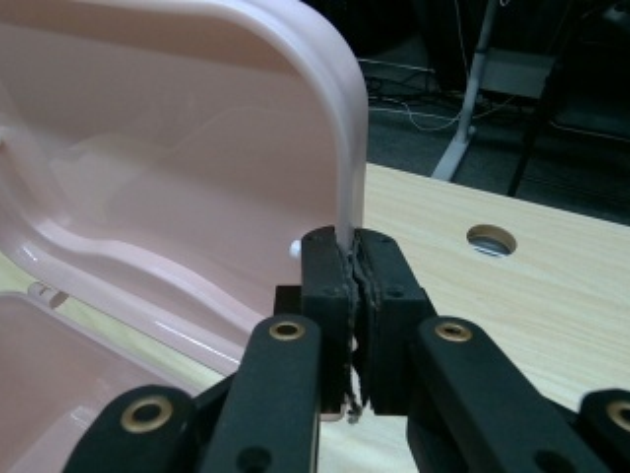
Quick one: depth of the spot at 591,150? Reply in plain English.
The camera is 171.3 cm from the spot at 591,150.
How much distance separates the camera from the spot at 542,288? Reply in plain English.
That's 39.9 cm.
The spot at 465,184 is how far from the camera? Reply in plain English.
Close to 156.2 cm.
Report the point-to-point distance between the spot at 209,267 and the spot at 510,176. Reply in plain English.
I'd say 161.7 cm.
